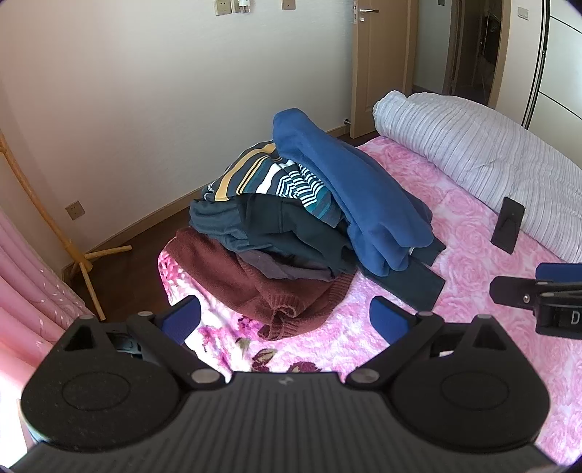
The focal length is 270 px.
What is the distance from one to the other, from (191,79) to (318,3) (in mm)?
816

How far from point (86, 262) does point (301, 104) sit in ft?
4.496

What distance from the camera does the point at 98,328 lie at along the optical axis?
7.5 cm

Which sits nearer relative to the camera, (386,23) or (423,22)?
(386,23)

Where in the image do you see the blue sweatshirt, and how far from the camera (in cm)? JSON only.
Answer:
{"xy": [349, 189], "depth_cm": 39.5}

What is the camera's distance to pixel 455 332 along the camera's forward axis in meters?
0.077

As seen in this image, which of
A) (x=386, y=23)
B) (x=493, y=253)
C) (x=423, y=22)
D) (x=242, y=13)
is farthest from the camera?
(x=423, y=22)

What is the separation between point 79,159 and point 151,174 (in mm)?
360

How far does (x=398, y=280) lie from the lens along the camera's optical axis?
0.486 m

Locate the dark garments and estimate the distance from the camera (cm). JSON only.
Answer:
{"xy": [291, 233], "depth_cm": 46.3}

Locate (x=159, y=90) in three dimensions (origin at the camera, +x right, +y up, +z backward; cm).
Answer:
(-51.3, 59.5, -93.1)

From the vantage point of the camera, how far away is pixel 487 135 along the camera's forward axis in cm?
63.2

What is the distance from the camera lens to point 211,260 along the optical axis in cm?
50.8

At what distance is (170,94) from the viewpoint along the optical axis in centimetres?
97.3

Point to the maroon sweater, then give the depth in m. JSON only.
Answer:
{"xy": [255, 287], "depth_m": 0.466}

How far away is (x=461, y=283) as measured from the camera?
469mm

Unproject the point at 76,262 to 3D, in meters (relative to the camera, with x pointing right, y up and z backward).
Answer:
(-0.884, -0.122, -0.917)

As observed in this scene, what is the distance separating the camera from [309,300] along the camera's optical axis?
0.428m

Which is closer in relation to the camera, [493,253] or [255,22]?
[493,253]

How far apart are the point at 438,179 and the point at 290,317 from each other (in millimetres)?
598
